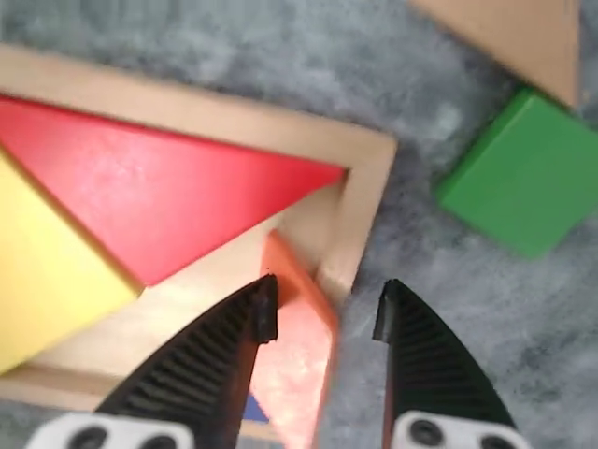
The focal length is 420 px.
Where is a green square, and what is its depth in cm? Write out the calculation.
Pixel: (528, 179)
Opposite edges: (479, 136), (580, 219)
Size in the image = √((580 − 479)² + (219 − 136)²) = 131 px
Actual size ≈ 3.6 cm
Distance = focal length × actual size / size in the image = 420 × 3.6 / 131 = 11.5 cm
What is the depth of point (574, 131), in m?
0.103
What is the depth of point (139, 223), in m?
0.121
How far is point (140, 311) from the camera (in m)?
0.145
